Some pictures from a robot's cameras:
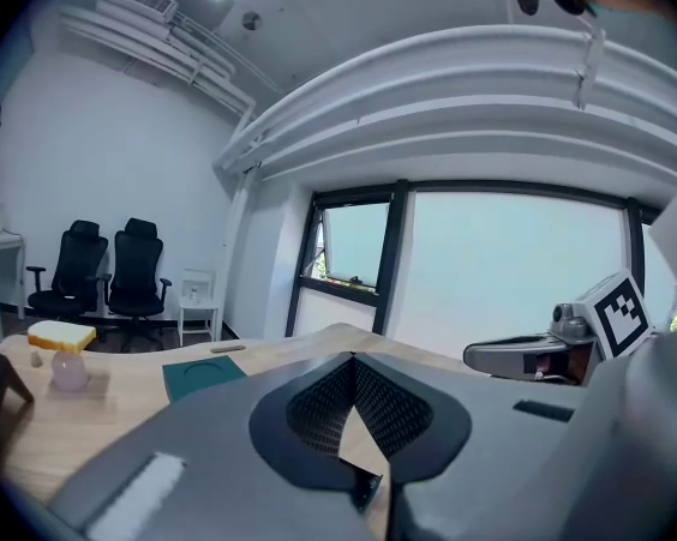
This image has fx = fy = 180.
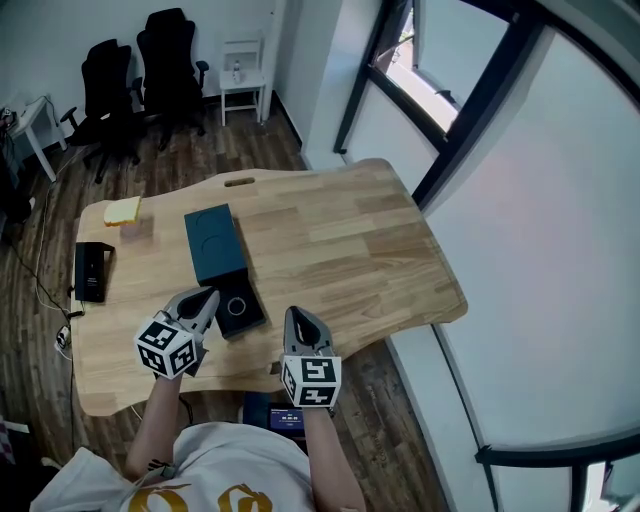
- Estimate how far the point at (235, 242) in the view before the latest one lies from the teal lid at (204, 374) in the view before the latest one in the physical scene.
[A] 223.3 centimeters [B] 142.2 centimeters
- [A] 223.3 centimeters
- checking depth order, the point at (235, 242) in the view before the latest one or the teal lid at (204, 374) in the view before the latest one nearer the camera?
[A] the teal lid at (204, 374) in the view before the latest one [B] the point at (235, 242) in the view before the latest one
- [A] the teal lid at (204, 374) in the view before the latest one
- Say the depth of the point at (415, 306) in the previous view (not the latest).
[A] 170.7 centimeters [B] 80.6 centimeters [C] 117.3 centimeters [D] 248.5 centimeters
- [C] 117.3 centimeters
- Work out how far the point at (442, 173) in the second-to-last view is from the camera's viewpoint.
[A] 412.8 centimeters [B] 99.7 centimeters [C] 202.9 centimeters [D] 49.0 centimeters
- [B] 99.7 centimeters
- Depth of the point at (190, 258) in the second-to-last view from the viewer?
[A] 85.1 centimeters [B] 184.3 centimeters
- [B] 184.3 centimeters
